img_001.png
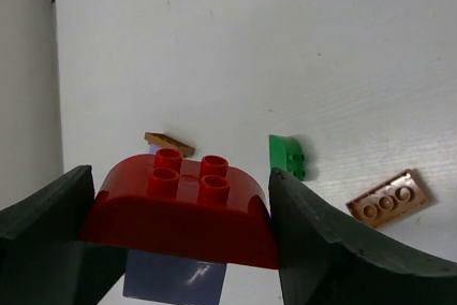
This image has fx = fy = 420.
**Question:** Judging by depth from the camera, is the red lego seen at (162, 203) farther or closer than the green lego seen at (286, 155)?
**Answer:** closer

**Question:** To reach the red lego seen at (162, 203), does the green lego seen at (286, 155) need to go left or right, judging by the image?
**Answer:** left

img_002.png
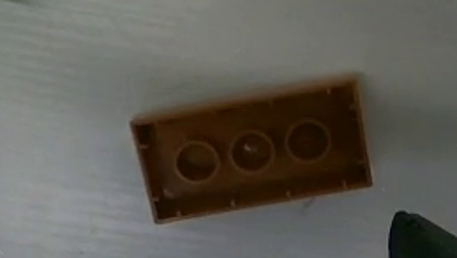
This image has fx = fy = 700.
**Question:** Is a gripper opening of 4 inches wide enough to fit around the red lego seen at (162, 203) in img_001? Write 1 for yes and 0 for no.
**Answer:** 1

